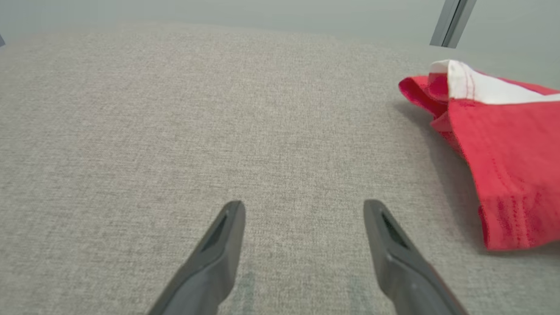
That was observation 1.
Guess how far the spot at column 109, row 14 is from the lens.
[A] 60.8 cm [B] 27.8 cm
[A] 60.8 cm

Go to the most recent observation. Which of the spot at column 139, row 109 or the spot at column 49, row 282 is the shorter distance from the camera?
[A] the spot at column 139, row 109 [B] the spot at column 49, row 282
[B] the spot at column 49, row 282

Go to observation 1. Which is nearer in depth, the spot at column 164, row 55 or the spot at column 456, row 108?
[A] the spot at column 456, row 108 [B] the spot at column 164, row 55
[A] the spot at column 456, row 108

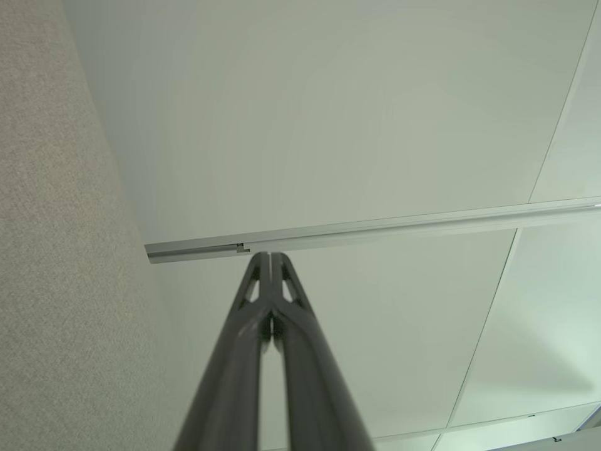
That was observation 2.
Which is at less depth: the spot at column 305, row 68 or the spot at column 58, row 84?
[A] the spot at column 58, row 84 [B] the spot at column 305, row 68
[A] the spot at column 58, row 84

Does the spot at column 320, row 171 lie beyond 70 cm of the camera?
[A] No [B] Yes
[A] No

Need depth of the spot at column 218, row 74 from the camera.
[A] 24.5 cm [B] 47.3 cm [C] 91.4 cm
[B] 47.3 cm

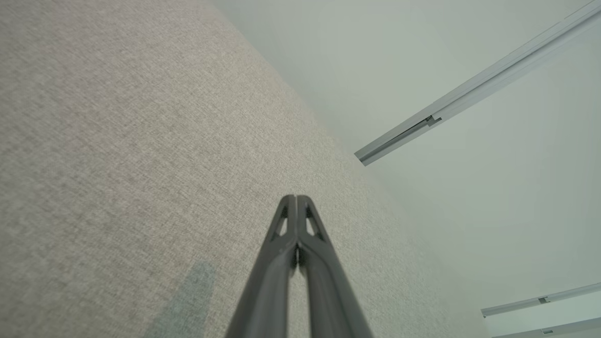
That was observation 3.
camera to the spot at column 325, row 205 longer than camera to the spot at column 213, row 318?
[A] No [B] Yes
[B] Yes

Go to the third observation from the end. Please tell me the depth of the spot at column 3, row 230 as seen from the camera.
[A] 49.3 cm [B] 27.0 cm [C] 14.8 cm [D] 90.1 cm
[C] 14.8 cm

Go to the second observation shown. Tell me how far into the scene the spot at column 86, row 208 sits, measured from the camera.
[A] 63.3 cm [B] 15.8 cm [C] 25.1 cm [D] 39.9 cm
[C] 25.1 cm

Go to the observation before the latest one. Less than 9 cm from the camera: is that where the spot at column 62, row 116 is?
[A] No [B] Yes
[A] No

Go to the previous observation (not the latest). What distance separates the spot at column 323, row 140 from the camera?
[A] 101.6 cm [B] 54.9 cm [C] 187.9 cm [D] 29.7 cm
[B] 54.9 cm

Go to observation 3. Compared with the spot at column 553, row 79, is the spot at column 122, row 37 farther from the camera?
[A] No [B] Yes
[A] No

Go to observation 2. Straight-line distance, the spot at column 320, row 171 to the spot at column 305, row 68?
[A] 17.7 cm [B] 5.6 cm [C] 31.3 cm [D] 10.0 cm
[A] 17.7 cm

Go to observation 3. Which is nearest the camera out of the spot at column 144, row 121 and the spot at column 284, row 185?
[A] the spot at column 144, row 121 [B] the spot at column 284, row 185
[A] the spot at column 144, row 121

